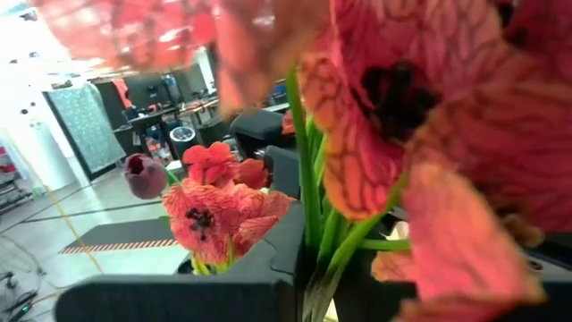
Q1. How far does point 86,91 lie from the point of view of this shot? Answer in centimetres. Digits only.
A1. 478.0

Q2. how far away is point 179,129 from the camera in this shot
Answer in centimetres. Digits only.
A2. 154.9

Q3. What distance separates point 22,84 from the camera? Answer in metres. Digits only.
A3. 4.465

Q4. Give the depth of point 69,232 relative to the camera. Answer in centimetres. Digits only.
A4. 324.1

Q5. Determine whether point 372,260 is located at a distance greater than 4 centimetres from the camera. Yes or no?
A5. Yes

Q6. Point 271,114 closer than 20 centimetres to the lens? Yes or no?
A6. Yes

